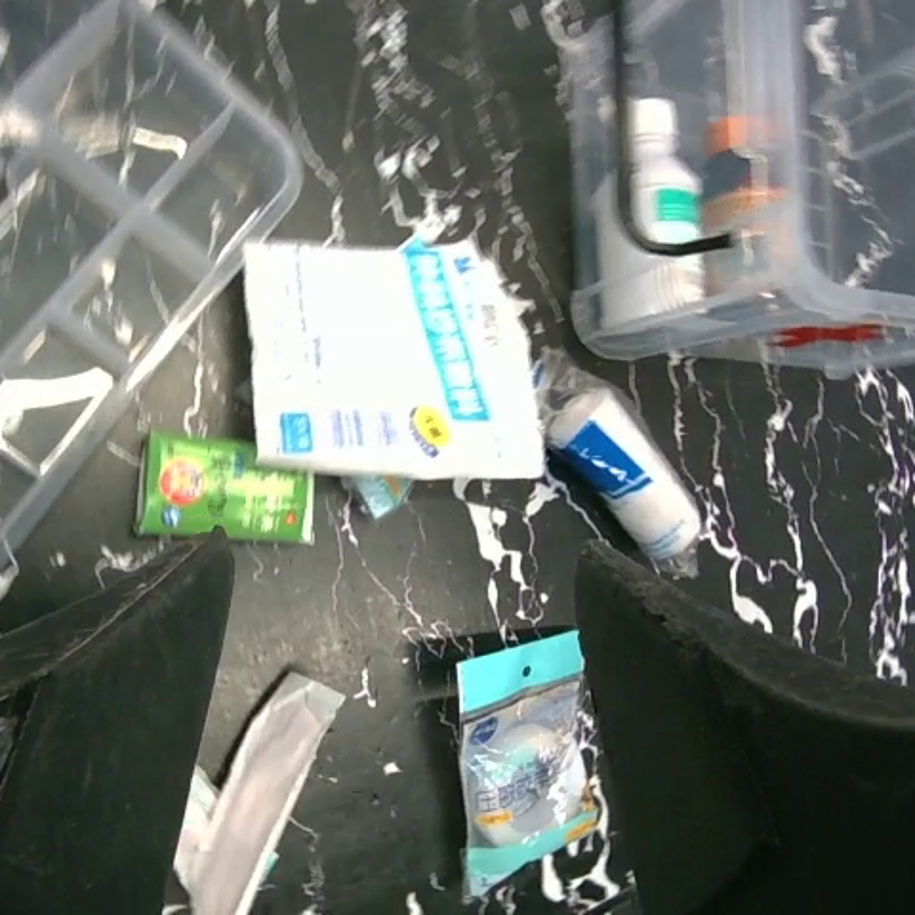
Give an estimate of the overall length of the packet at (528,801).
8.6 centimeters
Find the depth of the white-and-blue printed pack at (389,351).
27.7 centimeters
dist the white-and-blue printed pack at (389,351) to the packet at (528,801)?
18.9 centimeters
How far is the packet at (528,801) from me, looking through this camera?
30.2 centimeters
